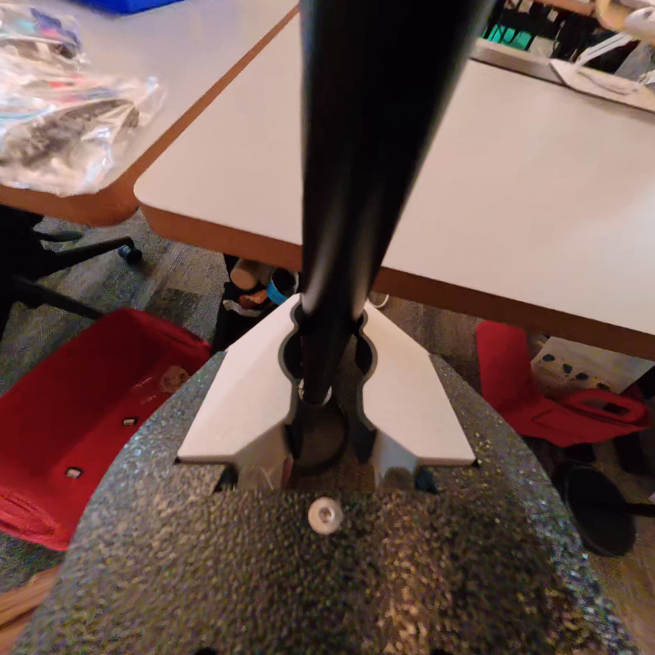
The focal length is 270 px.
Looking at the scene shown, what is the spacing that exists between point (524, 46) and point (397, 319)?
170.2 cm

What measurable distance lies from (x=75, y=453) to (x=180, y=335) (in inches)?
17.64

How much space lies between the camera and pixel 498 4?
1.244 metres

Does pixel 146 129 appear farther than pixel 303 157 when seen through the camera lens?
Yes

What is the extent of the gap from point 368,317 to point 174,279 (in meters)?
1.122

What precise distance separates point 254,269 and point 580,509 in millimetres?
1168

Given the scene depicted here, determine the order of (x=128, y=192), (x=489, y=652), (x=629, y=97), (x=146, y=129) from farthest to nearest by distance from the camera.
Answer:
1. (x=629, y=97)
2. (x=146, y=129)
3. (x=128, y=192)
4. (x=489, y=652)

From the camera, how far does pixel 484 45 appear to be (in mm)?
585

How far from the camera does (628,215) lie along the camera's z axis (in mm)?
313

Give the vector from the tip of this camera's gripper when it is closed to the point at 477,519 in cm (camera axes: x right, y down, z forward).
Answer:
(2.8, 5.0, -10.2)

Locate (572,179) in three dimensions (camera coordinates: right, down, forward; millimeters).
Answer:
(300, -181, 337)

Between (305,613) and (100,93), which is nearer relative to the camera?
(305,613)

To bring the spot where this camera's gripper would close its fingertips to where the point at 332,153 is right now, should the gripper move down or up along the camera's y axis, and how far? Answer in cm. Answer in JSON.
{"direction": "up", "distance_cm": 1.9}

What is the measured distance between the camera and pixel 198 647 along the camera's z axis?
0.121 ft

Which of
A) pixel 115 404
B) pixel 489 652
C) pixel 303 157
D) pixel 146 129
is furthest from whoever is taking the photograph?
pixel 115 404

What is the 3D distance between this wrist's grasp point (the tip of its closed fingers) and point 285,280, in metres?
0.199

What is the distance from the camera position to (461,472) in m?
0.061

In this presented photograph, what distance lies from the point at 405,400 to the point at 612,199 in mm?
439

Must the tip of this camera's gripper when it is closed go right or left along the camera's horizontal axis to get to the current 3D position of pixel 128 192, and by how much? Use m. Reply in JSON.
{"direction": "left", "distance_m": 0.164}

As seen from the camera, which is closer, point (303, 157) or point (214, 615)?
point (214, 615)

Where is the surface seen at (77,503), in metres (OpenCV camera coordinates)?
(-0.555, 0.391, 0.611)

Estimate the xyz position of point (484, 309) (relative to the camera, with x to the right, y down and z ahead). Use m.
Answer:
(0.132, -0.015, 0.231)

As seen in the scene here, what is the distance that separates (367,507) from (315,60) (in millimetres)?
76

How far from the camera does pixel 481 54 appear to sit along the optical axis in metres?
0.550

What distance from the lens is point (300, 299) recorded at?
12.7cm

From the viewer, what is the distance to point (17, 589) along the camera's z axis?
36.3 cm

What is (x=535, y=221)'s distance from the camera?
0.913 ft
